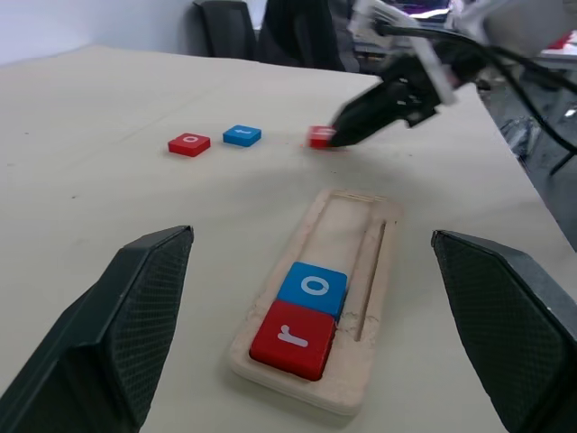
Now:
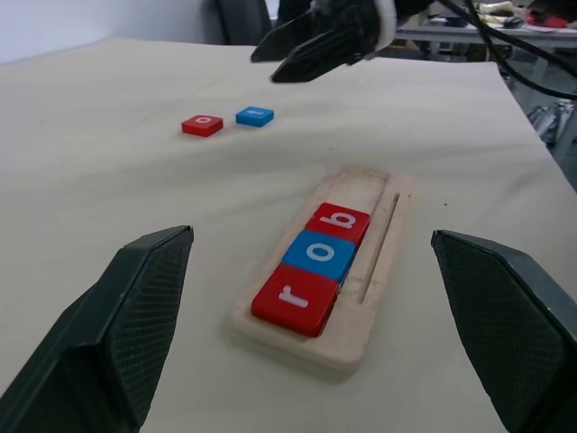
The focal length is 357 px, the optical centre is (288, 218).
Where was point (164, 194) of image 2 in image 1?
[153, 220]
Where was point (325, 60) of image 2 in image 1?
moved
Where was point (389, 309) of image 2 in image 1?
[385, 345]
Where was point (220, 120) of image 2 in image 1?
[207, 139]
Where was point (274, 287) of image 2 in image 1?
[272, 327]
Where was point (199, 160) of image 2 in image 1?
[187, 182]
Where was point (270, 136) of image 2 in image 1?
[259, 157]
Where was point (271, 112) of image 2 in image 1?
[259, 131]
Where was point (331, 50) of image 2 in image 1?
moved
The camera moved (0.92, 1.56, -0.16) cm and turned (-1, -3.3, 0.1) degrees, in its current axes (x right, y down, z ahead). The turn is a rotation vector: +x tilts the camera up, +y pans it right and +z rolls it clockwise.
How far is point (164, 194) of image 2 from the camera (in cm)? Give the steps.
Match in image 1: (153, 220)
Lens distortion: small
With the camera's turn undone = (153, 220) rotated by (1, 3.3, -0.1) degrees = (176, 214)
Shift in y = 214 - 194 = 20 px
Pixels from centre = 214 - 218 = -4 px
Depth = (focal length * move down - pixels from centre * move ahead) / shift = (357 * 1.56 - (-4) * (-0.16)) / 20 = (556.92 - 0.64) / 20 = 556.28 / 20 = 27.8 cm
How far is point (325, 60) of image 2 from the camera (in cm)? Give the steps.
Match in image 1: it moved, so can't triangulate
Depth by eye ≈ 25.9 cm
